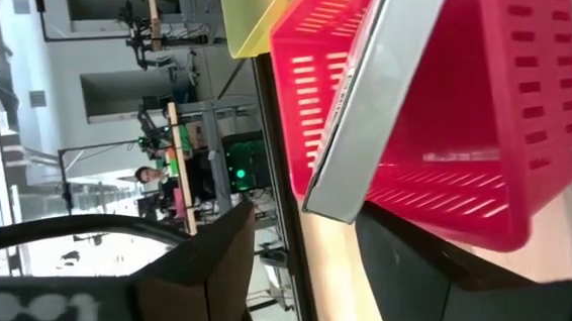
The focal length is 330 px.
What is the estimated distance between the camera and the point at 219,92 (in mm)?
4091

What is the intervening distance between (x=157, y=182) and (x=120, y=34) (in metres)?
1.552

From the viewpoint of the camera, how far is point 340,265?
0.990ft

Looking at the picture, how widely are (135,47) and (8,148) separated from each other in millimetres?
1563

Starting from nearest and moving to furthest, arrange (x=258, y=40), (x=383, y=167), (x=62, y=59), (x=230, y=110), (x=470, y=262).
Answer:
(x=470, y=262) < (x=383, y=167) < (x=258, y=40) < (x=230, y=110) < (x=62, y=59)

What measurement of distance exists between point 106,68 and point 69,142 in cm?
88.3

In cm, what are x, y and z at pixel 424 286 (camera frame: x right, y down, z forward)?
(2.8, 2.6, 6.7)

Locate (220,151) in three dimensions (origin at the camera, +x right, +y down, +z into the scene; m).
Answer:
(-0.502, -0.065, 2.503)

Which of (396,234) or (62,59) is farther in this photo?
(62,59)

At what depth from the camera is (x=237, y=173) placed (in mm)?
2524

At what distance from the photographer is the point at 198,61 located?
4.952 m

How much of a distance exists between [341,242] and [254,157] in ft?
7.560

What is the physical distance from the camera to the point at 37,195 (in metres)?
3.114

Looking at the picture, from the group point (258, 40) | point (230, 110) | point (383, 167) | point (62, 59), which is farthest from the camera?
point (62, 59)

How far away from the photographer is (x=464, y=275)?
0.061m

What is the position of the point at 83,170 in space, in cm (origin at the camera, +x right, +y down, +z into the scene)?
(-204.6, 9.8, 322.9)

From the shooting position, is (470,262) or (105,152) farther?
(105,152)

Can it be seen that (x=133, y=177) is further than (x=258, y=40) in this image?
Yes

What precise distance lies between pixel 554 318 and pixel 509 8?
8.6 centimetres

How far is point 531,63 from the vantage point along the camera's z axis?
3.76 inches

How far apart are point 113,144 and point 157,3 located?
4.827ft

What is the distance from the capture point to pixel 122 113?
3.539 metres

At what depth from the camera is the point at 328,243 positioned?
1.032 feet
